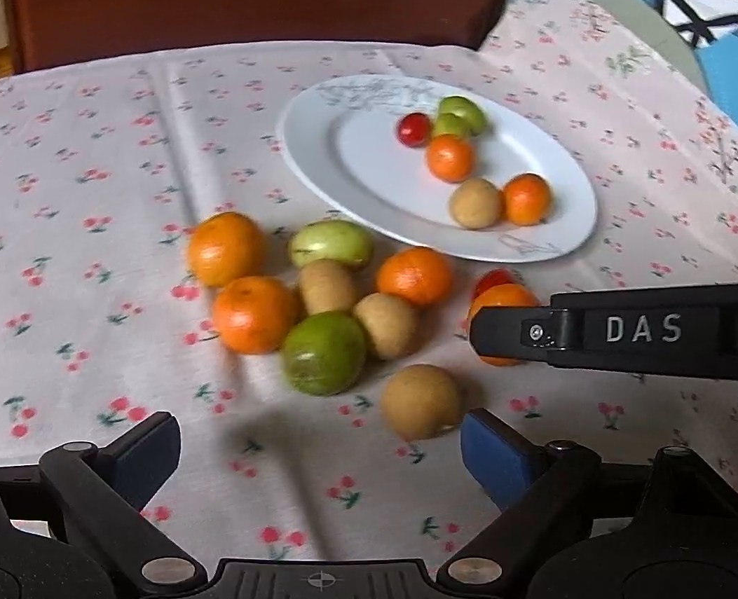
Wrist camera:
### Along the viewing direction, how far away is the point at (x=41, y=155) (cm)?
26.8 cm.

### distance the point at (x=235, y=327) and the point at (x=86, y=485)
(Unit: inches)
4.6 in.

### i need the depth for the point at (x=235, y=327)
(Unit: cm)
19.2 cm.

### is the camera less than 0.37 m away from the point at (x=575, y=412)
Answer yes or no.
Yes.

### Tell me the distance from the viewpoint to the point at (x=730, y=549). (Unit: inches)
2.3 in.

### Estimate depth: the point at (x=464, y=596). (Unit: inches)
2.3 in.

